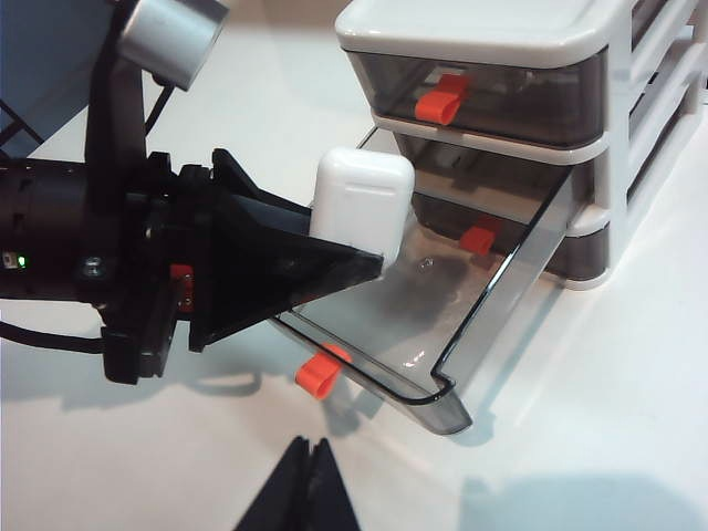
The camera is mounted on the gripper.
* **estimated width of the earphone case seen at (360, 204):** 4.2 centimetres
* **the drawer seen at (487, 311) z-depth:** 20.2 centimetres
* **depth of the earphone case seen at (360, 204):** 21.4 centimetres
